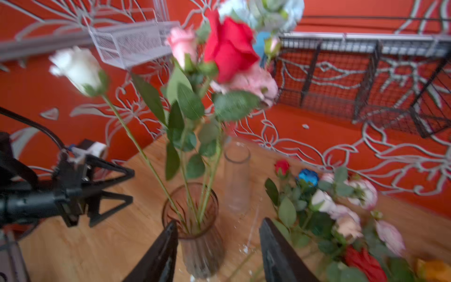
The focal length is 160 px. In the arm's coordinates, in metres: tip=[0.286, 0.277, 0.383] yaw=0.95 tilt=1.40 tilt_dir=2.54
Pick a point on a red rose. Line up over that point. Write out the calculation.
Red rose: at (229, 49)
Going straight down, the gripper lands: below the image
Gap right in the image ≈ 0.016 m
Gap up in the image ≈ 0.116 m
Image right, in the arm's axes = (cos(yaw), sin(yaw)) = (cos(0.95), sin(0.95)) = (0.582, 0.813)
Image up, in the arm's axes = (-sin(yaw), cos(yaw)) = (-0.813, 0.582)
Move = gap right × image right + gap up × image up = 0.016 × (0.582, 0.813) + 0.116 × (-0.813, 0.582) = (-0.085, 0.081) m
Target = tip + move = (0.286, 0.277) + (-0.085, 0.081) = (0.201, 0.358) m
Length of the move = √((-0.085)² + 0.081²) = 0.117 m
Lined up before moving (within 0.02 m)? 0.117 ≥ 0.02, so no
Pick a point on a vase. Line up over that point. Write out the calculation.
Vase: at (237, 153)
Going straight down, the gripper lands: below the image
Gap right in the image ≈ 0.030 m
Gap up in the image ≈ 0.247 m
Image right, in the arm's axes = (cos(yaw), sin(yaw)) = (cos(0.95), sin(0.95)) = (0.582, 0.813)
Image up, in the arm's axes = (-sin(yaw), cos(yaw)) = (-0.813, 0.582)
Move = gap right × image right + gap up × image up = 0.030 × (0.582, 0.813) + 0.247 × (-0.813, 0.582) = (-0.183, 0.168) m
Target = tip + move = (0.286, 0.277) + (-0.183, 0.168) = (0.103, 0.445) m
Length of the move = √((-0.183)² + 0.168²) = 0.248 m
Lined up before moving (within 0.02 m)? 0.248 ≥ 0.02, so no
